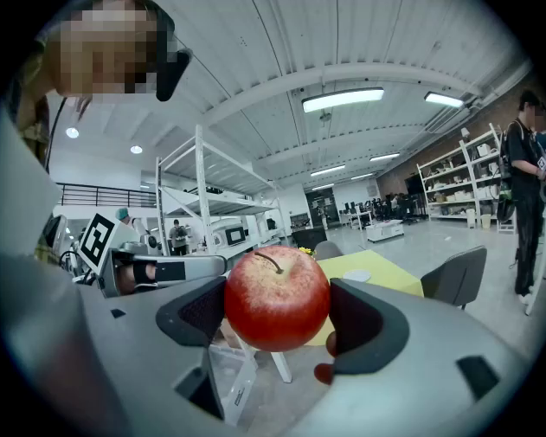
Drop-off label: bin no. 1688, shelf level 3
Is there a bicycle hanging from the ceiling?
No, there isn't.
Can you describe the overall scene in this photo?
A gripper holds a red apple up close in a large, bright indoor workspace with a white ceiling. Behind it are a table with a yellow top, grey chairs, and white shelving racks. A few people are around the room, including one in dark clothes standing at the right.
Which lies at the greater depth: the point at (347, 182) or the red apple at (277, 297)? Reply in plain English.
The point at (347, 182) sits farther back.
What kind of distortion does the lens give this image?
It has a wide fisheye look, with curved lines and dark corners.
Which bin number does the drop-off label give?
The label gives bin number 1688.
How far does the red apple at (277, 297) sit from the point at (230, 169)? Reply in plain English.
I'd say 1.57m.
